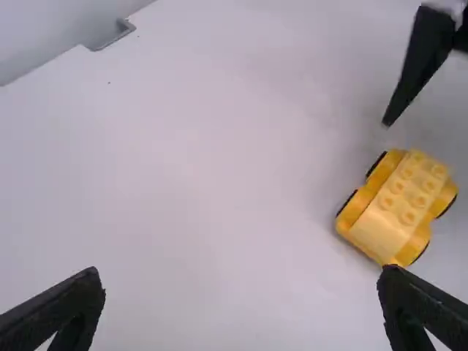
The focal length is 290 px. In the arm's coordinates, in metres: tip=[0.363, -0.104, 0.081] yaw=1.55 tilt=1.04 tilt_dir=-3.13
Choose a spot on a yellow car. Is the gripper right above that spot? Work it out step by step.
Yellow car: pixel (408, 190)
Going straight down, the gripper lands at: (251, 324)
Offset right in the picture: about 0.113 m
Offset up in the picture: about 0.078 m
Picture right, in the arm's axes = (cos(yaw), sin(yaw)) = (cos(1.55), sin(1.55)) = (0.021, 1.000)
Picture up, in the arm's axes = (-sin(yaw), cos(yaw)) = (-1.000, 0.021)
Move = offset right * picture right + offset up * picture up = 0.113 * (0.021, 1.000) + 0.078 * (-1.000, 0.021) = (-0.076, 0.115) m
Target = tip + move = (0.363, -0.104) + (-0.076, 0.115) = (0.287, 0.011) m
Distance to move = sqrt((-0.076)^2 + 0.115^2) = 0.138 m
Lined up (within 0.02 m)? 0.138 >= 0.02, so no
